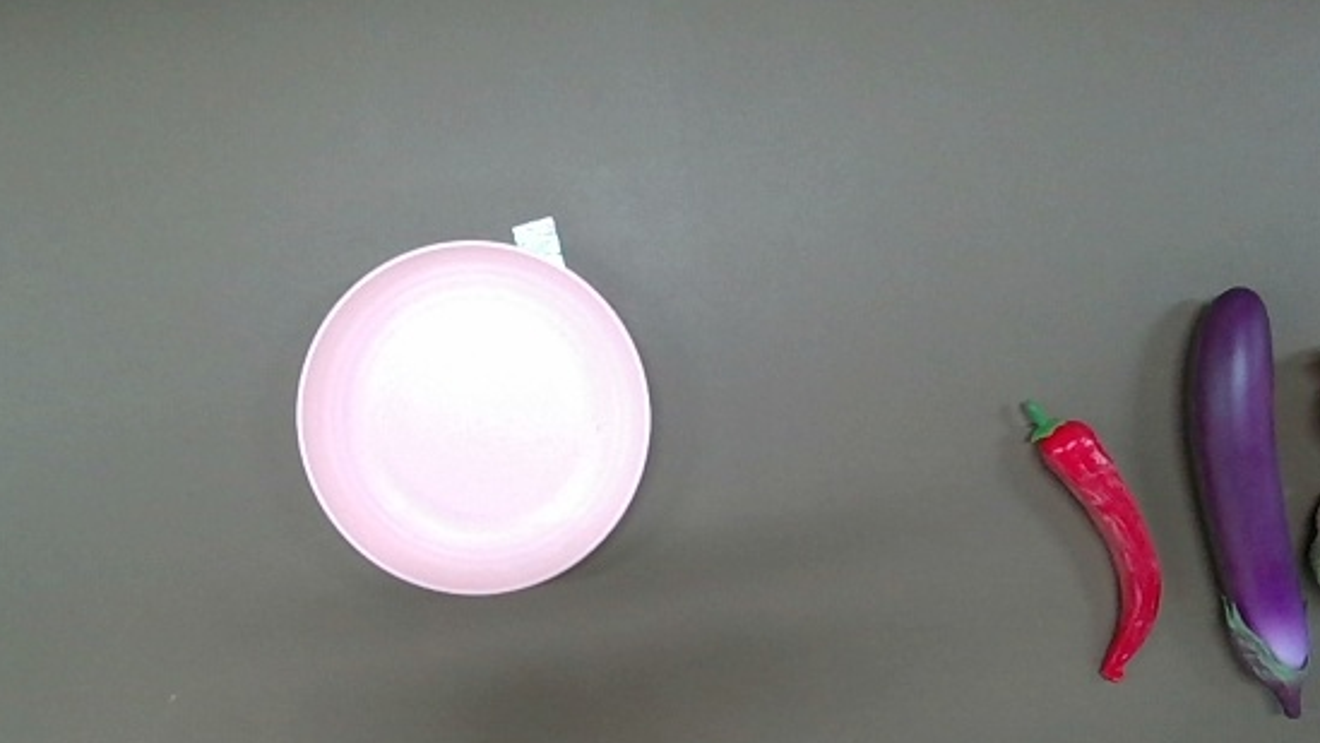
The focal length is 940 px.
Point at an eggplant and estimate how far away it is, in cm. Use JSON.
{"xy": [1249, 494], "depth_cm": 51.4}
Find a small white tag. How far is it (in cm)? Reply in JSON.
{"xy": [539, 241], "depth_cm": 53.4}
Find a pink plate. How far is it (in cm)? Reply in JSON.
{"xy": [474, 417], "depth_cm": 53.9}
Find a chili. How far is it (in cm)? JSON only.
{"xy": [1131, 559], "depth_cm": 53.2}
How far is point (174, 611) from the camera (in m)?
0.56
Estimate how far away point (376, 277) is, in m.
0.52
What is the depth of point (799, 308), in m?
0.54
